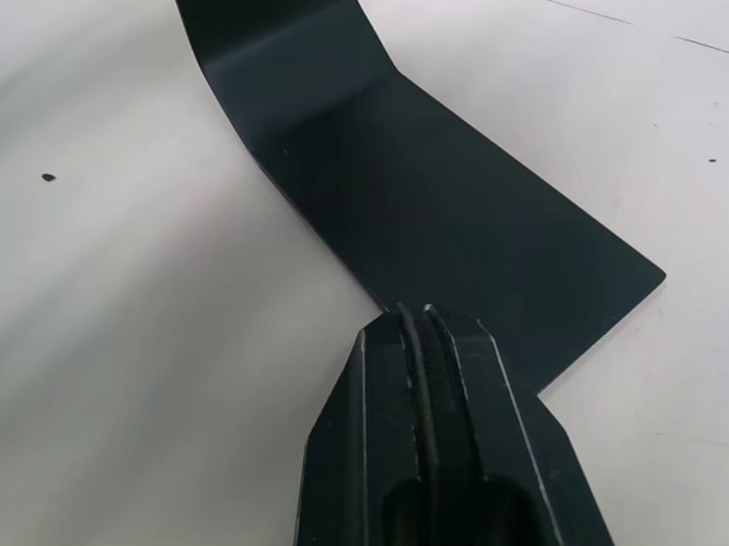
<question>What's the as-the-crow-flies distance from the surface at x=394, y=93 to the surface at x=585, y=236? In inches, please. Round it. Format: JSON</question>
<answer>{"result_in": 3}</answer>
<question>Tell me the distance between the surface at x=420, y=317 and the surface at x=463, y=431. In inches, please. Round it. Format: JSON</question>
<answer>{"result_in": 1}</answer>
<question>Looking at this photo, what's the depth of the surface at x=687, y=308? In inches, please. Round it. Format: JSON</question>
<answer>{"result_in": 4}</answer>
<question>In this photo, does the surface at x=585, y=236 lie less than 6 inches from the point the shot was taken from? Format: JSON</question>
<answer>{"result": true}</answer>
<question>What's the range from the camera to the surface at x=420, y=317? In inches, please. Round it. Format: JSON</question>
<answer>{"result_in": 3}</answer>
